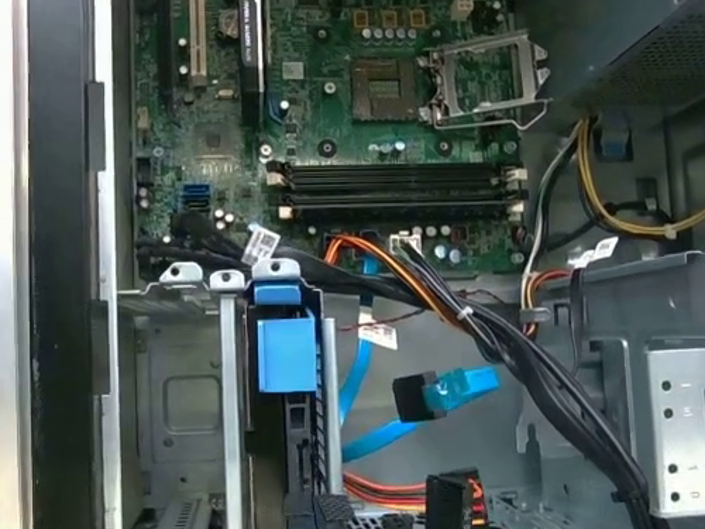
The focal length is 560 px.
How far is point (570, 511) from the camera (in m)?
0.320
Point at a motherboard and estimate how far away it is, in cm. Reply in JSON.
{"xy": [291, 76], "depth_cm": 35.3}
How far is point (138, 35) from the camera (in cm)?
35.0
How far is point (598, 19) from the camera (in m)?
0.286
